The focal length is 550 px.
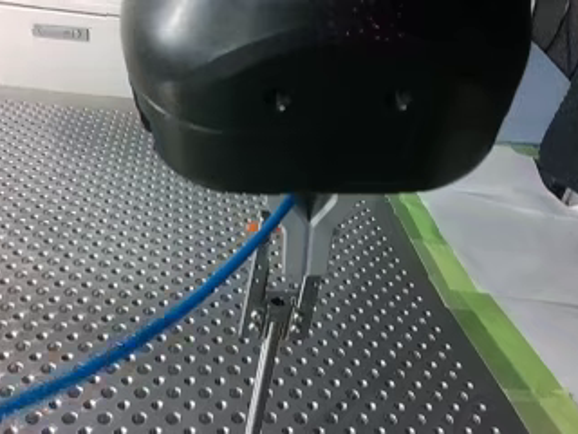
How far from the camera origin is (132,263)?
1.515 ft

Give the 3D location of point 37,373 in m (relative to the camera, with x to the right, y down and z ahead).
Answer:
(-0.160, 0.099, 0.340)

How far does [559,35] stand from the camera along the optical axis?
4.043ft

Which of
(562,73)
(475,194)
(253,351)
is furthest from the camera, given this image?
(562,73)

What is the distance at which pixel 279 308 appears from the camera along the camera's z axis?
24.2 cm

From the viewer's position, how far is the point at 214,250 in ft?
1.64

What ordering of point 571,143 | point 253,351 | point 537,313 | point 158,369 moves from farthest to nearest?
point 571,143
point 537,313
point 253,351
point 158,369

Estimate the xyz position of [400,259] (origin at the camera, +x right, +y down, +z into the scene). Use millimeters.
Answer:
(108, 42, 540)

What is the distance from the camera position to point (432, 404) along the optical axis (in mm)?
377

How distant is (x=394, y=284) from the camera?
0.50m

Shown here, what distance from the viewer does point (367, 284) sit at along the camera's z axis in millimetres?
496

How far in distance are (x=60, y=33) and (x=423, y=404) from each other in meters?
1.13

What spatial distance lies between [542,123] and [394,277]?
0.67m

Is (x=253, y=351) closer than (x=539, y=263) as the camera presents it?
Yes

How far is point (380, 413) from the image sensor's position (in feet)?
1.19

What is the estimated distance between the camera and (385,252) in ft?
1.79

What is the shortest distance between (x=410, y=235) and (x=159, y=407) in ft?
1.12

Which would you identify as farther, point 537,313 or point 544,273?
point 544,273

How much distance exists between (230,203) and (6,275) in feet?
0.78

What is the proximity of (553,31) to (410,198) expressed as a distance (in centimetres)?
81.6

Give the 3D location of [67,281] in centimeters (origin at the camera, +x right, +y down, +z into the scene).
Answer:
(-17.5, 5.1, 42.6)

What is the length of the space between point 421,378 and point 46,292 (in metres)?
0.29

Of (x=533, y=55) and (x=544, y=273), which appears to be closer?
(x=544, y=273)
